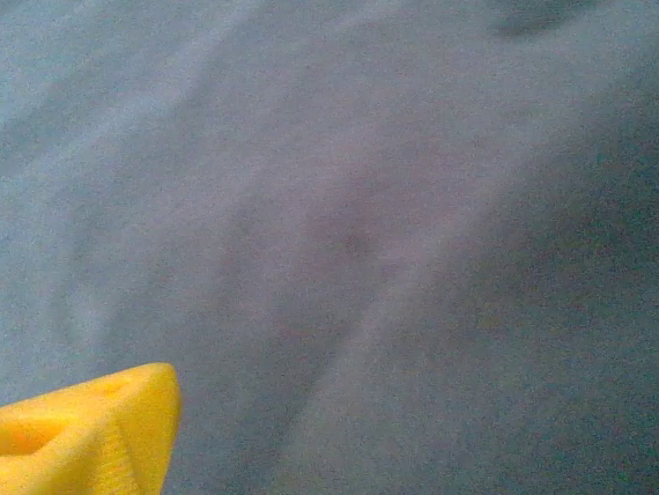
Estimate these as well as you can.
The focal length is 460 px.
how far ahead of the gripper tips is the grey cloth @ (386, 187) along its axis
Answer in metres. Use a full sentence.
In the gripper's forward direction, the gap from the tips to the grey cloth @ (386, 187) measures 0.063 metres.
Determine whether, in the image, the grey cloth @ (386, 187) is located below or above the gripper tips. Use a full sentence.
The grey cloth @ (386, 187) appears above the gripper tips in the image.
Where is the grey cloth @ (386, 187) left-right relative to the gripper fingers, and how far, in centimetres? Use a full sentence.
The left/right gap between the gripper fingers and the grey cloth @ (386, 187) measures 1.1 centimetres right.
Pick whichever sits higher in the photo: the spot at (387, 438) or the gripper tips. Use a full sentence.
The gripper tips are higher in the photo.
